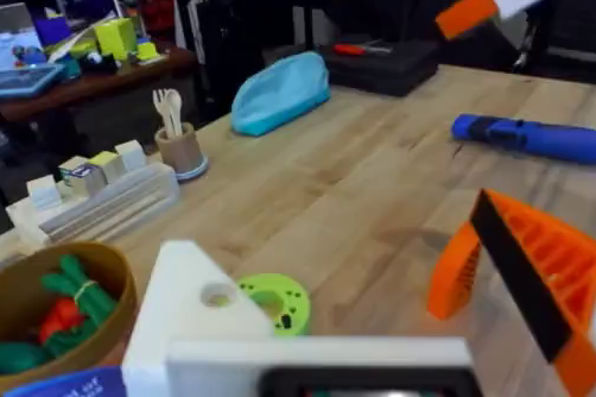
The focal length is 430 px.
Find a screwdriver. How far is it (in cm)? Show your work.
Position in the image: (578, 145)
Edge pixels: (543, 156), (549, 123)
Apparent span = sqrt((549 - 543)^2 + (156 - 123)^2) = 34 px
True span: about 4.5 cm
Distance = focal length * true span / apparent span = 430 * 4.5 / 34 = 56.9 cm
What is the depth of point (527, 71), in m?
1.65
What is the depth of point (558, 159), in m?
0.59
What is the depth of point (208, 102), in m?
2.84
